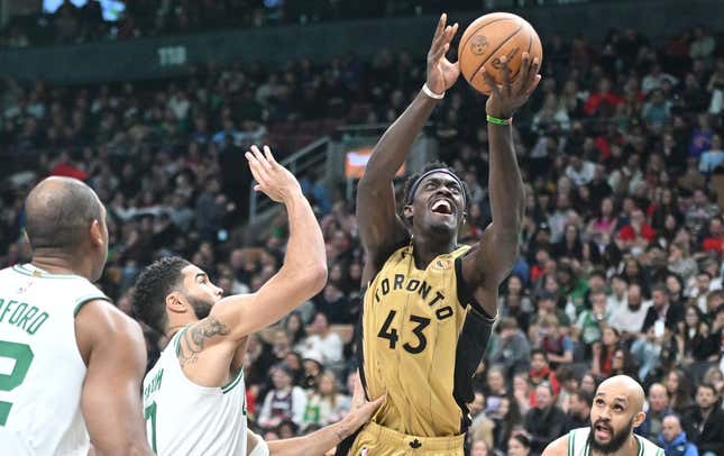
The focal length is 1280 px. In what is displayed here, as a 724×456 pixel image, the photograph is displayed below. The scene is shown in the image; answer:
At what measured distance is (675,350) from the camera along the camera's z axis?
11586mm

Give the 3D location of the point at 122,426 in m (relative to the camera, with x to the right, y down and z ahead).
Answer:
(-0.71, 0.59, 3.81)

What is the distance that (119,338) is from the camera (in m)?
3.86

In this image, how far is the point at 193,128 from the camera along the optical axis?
21719mm

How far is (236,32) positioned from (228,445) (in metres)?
19.1

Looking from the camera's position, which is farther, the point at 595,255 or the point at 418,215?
the point at 595,255

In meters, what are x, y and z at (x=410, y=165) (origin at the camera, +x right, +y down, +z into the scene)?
(0.67, -0.87, 17.84)

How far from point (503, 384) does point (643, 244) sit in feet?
9.80

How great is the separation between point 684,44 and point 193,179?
764 centimetres

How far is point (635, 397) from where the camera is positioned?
7.63 meters

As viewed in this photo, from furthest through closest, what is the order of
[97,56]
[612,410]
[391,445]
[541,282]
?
[97,56]
[541,282]
[612,410]
[391,445]

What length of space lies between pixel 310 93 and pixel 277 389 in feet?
28.7

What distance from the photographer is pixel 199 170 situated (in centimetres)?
1995

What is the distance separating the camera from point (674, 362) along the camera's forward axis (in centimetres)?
1148

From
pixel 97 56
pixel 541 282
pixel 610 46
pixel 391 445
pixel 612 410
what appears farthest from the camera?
pixel 97 56

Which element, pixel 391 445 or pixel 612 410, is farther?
pixel 612 410

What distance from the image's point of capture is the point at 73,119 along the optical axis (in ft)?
75.8

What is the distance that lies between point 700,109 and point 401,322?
11.9m

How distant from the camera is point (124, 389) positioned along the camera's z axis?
3.84 meters

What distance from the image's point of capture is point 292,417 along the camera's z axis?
1266cm

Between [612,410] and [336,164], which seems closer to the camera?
[612,410]

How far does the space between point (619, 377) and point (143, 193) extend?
1322cm

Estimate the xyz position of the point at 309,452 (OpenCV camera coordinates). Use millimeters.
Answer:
(-231, 983, 5605)
